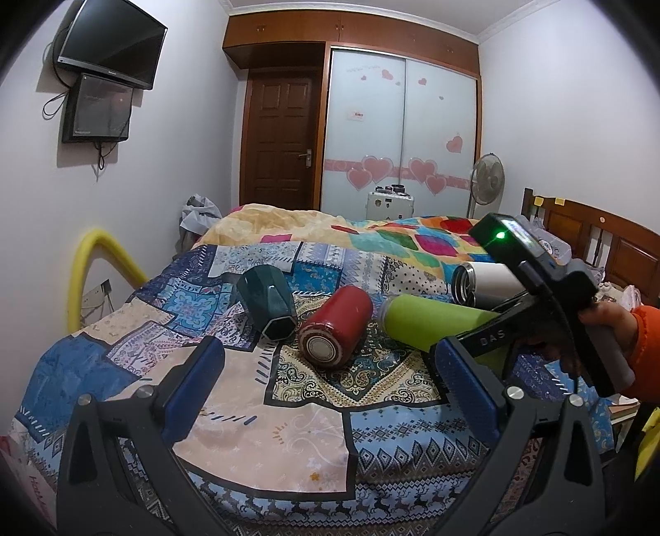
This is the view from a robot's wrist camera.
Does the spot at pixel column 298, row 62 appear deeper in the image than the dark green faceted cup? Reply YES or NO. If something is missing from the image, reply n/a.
YES
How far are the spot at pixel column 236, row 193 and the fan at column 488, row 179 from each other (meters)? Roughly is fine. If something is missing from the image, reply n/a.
About 2.6 m
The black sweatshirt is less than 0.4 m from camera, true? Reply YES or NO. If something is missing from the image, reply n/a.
n/a
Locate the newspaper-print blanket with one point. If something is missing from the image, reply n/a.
n/a
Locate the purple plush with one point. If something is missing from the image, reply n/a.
n/a
